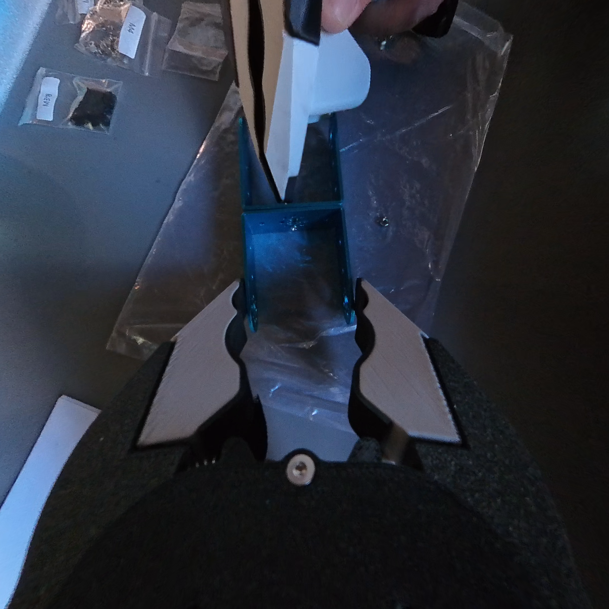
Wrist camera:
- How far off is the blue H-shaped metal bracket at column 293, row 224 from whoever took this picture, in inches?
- I'd estimate 6.0 inches.
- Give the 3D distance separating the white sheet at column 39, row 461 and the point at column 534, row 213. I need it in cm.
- They're about 33.2 centimeters apart.
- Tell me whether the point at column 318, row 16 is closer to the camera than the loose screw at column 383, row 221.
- Yes
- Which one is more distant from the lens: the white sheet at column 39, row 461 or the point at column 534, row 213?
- Looks like the point at column 534, row 213.
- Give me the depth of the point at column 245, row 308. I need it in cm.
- 13.1 centimeters, roughly.
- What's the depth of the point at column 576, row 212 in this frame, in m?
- Roughly 0.169 meters.
